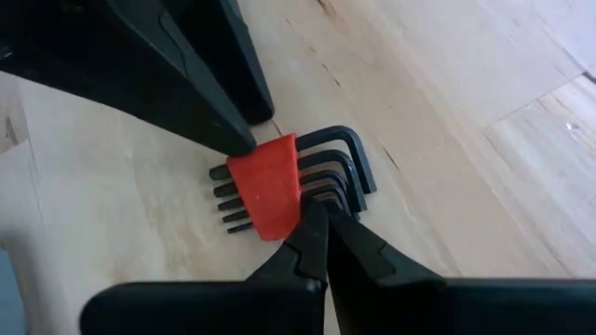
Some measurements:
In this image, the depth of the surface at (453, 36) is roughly 0.120 meters.
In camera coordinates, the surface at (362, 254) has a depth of 0.069 meters.
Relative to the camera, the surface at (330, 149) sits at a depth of 0.112 meters.
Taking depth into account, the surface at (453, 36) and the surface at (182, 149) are 0.121 meters apart.
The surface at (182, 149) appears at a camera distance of 0.130 meters.
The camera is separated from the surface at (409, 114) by 0.115 meters.
